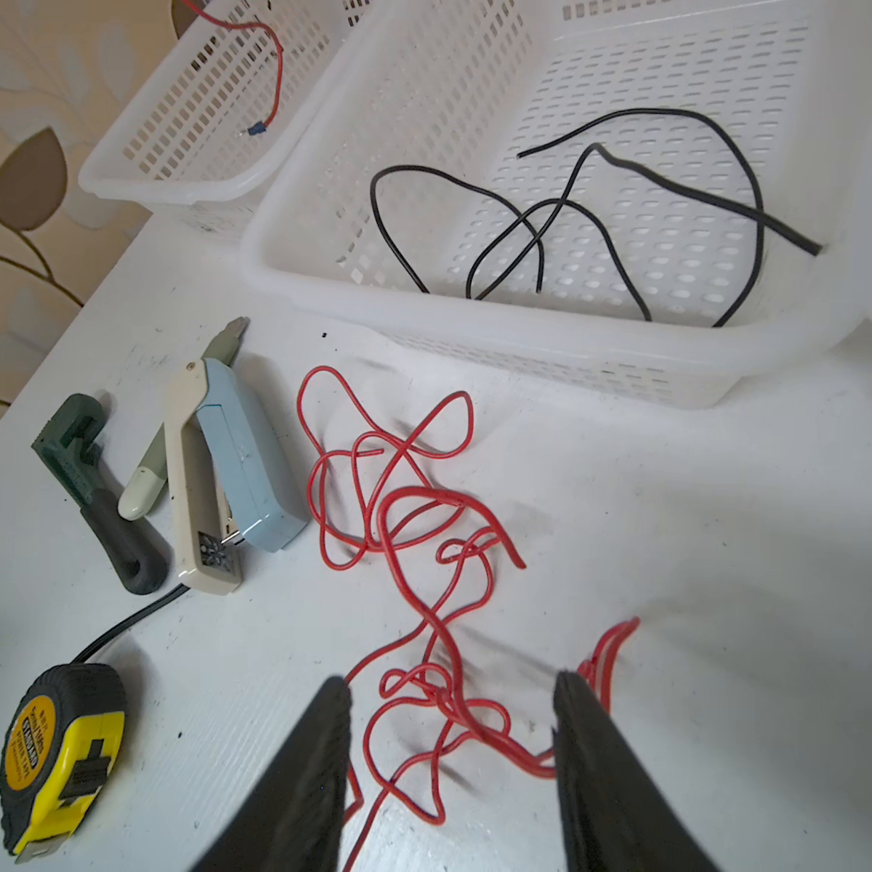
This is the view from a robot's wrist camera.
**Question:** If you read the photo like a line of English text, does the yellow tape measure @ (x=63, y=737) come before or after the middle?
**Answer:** before

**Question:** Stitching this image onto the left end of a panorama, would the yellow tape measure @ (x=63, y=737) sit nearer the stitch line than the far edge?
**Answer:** no

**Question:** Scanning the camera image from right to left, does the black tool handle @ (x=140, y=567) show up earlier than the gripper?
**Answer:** no

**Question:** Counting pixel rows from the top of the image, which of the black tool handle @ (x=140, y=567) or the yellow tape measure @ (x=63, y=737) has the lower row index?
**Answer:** the black tool handle

